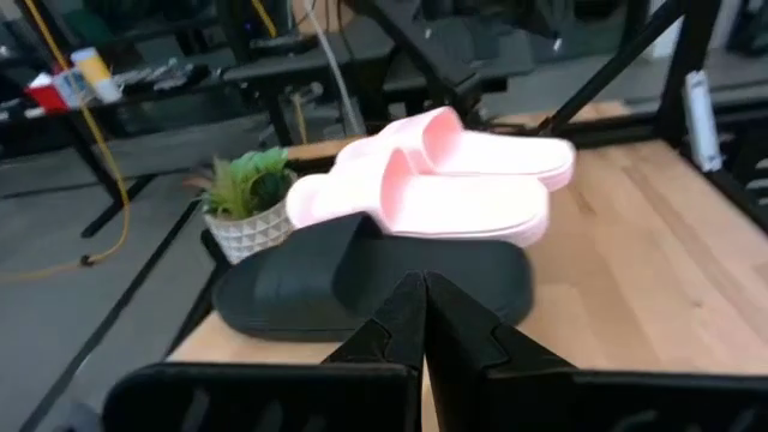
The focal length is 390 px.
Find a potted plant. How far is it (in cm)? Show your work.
Location: (246, 185)
Edges: (206, 219), (294, 179)
Span in the image = sqrt((294 - 206)^2 + (219 - 179)^2) = 97 px
Actual span: about 12.4 cm
Depth = focal length * actual span / span in the image = 390 * 12.4 / 97 = 49.9 cm
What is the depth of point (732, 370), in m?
0.35
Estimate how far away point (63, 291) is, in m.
2.17
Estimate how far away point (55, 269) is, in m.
2.35
